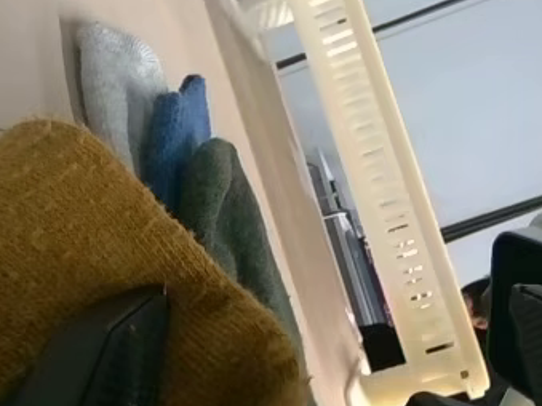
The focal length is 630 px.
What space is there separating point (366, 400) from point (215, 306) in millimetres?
453

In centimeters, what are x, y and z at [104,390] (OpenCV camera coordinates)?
(-1.9, 2.2, 7.2)

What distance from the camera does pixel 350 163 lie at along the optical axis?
0.468 metres

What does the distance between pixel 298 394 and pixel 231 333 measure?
15 mm

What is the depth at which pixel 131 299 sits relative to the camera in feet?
0.303

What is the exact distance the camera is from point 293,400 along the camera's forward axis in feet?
0.333

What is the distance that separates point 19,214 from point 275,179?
434 millimetres

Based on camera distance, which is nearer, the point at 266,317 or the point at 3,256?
the point at 3,256

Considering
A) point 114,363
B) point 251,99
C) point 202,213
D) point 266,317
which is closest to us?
point 114,363

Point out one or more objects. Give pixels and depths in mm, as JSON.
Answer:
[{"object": "grey sock", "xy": [114, 75], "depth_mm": 201}]

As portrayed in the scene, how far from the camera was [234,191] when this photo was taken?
0.215 meters

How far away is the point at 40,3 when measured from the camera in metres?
0.194

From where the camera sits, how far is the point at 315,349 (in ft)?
1.425

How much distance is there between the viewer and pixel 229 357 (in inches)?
4.01

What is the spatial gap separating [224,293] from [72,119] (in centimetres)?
10.5

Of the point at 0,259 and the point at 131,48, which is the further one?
the point at 131,48

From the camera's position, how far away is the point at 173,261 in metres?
0.101

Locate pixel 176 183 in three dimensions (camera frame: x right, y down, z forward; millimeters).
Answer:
(-29, -6, 194)
